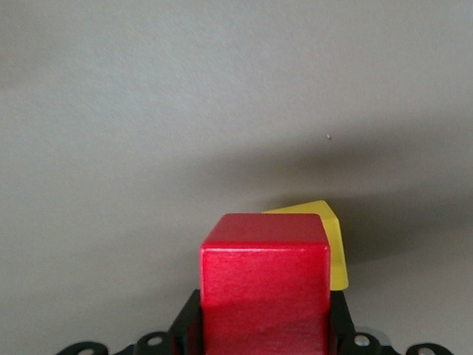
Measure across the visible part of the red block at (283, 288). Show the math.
Actual size ≈ 5.0 cm
Opposite edges: (201, 288), (329, 288)
Size in pixels = 329 − 201 = 128 px
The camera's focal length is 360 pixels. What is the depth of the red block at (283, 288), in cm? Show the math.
Distance from the camera = focal length × actual size / size in pixels = 360 × 5.0 / 128 = 14.1 cm
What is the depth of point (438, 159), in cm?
27.3
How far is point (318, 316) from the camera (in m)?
0.139
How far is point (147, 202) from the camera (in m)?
0.258
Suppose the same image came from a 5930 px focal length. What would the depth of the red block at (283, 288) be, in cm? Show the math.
Distance from the camera = focal length × actual size / size in pixels = 5930 × 5.0 / 128 = 231.6 cm
